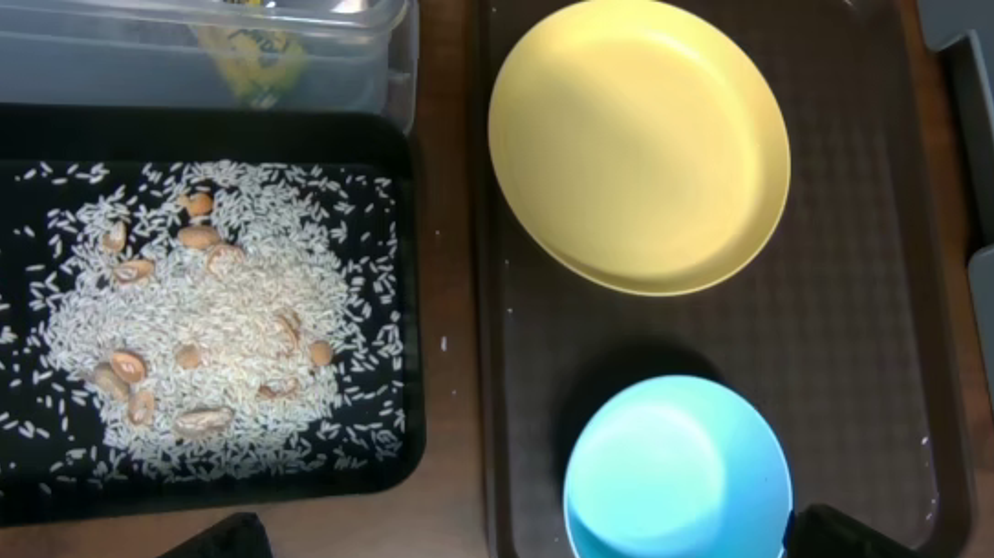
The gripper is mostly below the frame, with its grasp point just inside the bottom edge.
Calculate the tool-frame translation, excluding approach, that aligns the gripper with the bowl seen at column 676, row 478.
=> The gripper should go 84 mm right and 145 mm down.
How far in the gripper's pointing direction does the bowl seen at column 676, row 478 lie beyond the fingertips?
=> Approx. 188 mm.
